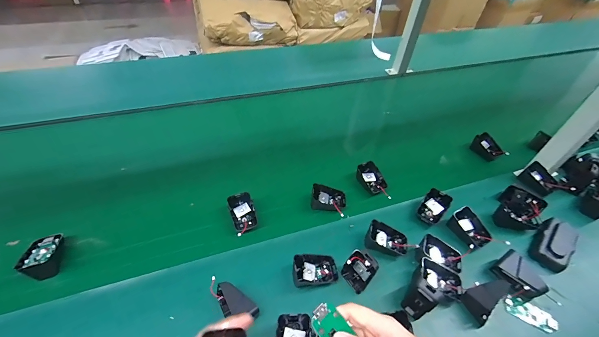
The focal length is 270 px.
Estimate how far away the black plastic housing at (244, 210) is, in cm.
49.1
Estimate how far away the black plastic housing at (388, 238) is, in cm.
46.0
